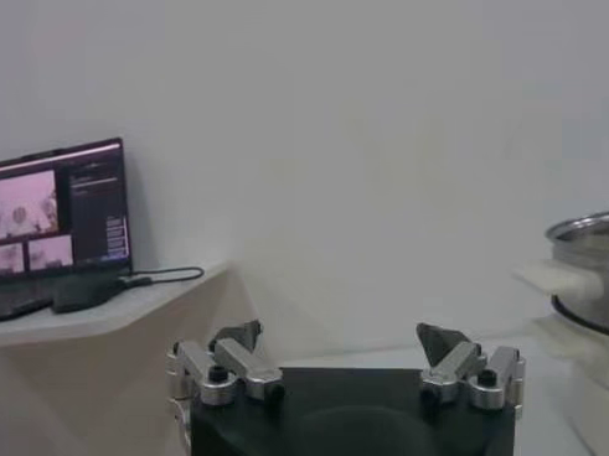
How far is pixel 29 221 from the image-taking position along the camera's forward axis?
2.736 ft

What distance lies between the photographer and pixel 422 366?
2.091 ft

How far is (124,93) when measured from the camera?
81.5 cm

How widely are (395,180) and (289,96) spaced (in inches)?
9.58

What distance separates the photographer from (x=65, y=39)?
834 millimetres

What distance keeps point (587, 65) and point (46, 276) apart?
103.6 cm

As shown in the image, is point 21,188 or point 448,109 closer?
point 448,109

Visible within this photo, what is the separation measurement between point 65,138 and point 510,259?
89.0 centimetres

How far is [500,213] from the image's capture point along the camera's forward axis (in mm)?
673

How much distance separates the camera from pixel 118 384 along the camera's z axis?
87.3 centimetres

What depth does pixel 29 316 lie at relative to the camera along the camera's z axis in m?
0.537

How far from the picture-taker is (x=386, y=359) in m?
0.688

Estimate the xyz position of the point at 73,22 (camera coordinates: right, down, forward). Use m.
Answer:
(-0.455, -0.405, 0.826)

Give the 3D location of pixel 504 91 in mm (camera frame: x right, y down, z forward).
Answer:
(331, -227, 657)

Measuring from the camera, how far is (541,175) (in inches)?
25.72

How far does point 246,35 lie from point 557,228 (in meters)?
0.608

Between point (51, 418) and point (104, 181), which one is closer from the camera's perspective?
point (104, 181)

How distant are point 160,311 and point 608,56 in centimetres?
91.5

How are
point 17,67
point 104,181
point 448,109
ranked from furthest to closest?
1. point 17,67
2. point 104,181
3. point 448,109

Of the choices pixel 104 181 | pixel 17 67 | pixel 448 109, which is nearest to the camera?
pixel 448 109

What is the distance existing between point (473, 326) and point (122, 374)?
2.332 feet

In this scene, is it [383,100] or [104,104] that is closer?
[383,100]

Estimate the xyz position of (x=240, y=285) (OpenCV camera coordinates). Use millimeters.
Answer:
(-123, 111, 791)
